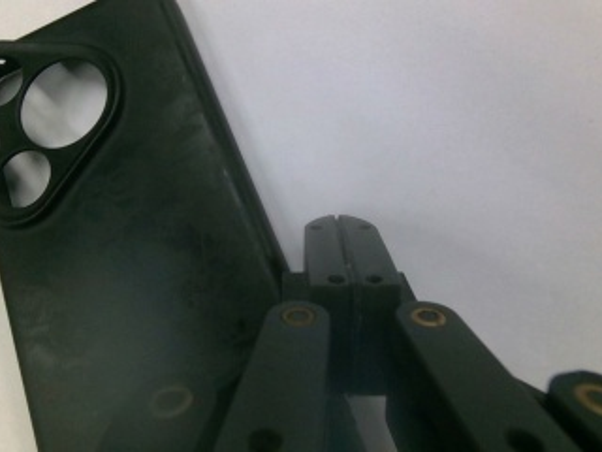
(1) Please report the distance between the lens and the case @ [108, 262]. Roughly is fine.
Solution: Roughly 10 centimeters
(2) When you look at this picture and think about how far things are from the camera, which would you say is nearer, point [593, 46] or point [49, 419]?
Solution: Point [49, 419]
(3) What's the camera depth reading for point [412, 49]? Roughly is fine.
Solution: Roughly 12 centimeters
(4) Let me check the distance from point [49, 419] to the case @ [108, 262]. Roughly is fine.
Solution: Roughly 4 centimeters
